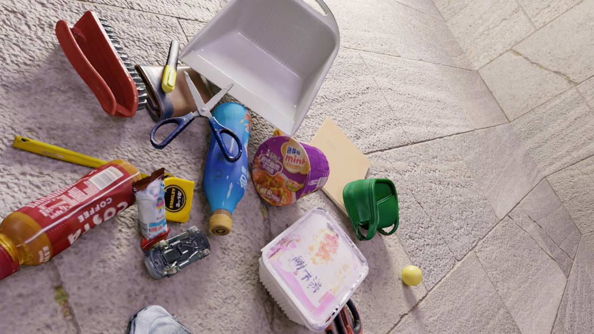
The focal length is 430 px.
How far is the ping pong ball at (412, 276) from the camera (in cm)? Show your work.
Opposite edges: (401, 275), (422, 275)
Actual size across the view ≈ 4.3 cm
Size in the image = 422 - 401 = 21 px
Depth = focal length × actual size / size in the image = 430 × 4.3 / 21 = 88.0 cm
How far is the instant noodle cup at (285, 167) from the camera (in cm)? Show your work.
Opposite edges: (251, 167), (329, 167)
Actual size across the view ≈ 13.0 cm
Size in the image = 329 - 251 = 78 px
Depth = focal length × actual size / size in the image = 430 × 13.0 / 78 = 71.7 cm
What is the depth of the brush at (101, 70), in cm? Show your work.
Opposite edges: (76, 22), (132, 115)
Actual size across the view ≈ 14.4 cm
Size in the image = √((132 - 76)² + (115 - 22)²) = 109 px
Depth = focal length × actual size / size in the image = 430 × 14.4 / 109 = 56.8 cm
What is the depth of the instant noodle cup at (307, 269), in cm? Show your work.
Opposite edges: (281, 232), (343, 308)
Actual size across the view ≈ 14.6 cm
Size in the image = √((343 - 281)² + (308 - 232)²) = 98 px
Depth = focal length × actual size / size in the image = 430 × 14.6 / 98 = 64.1 cm
